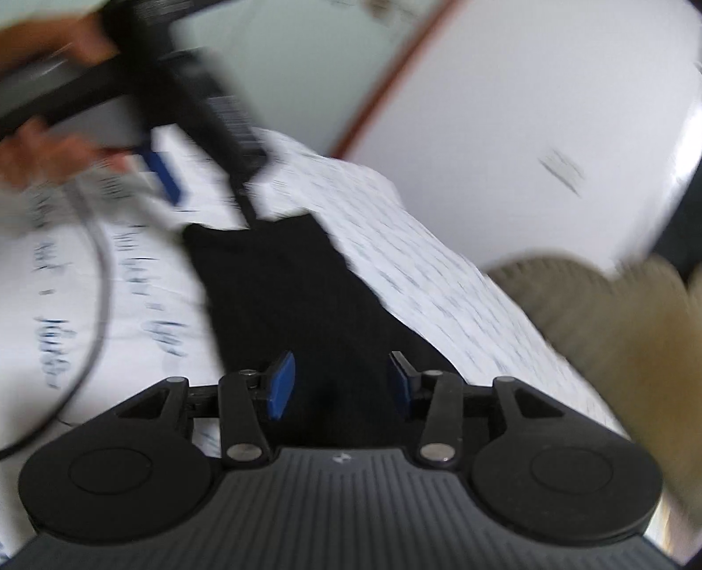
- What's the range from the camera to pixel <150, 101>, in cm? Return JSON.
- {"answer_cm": 12.1}
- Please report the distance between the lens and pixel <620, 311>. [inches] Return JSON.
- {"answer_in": 32.3}
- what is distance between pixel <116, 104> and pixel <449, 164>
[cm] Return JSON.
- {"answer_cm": 124.6}
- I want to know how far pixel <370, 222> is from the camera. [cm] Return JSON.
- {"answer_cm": 60.4}
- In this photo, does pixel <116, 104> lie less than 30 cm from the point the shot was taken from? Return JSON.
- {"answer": true}
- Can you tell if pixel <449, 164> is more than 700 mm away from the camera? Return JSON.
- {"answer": true}
